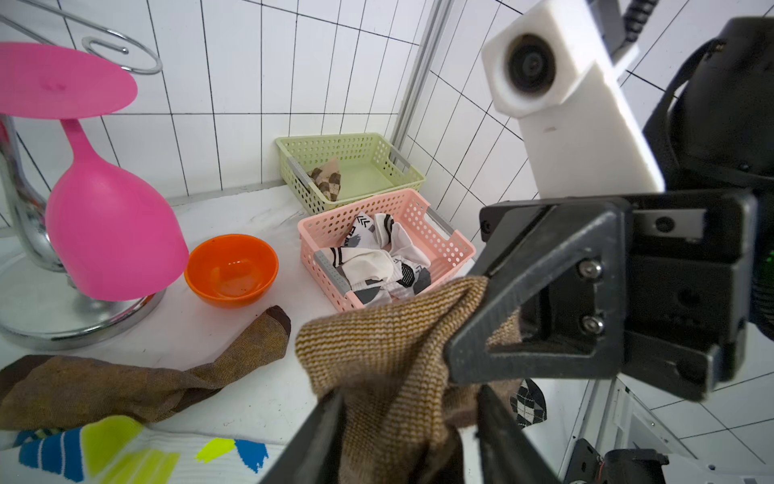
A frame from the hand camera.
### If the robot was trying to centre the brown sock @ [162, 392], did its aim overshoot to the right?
Yes

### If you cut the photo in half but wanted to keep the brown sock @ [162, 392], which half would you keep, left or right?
Left

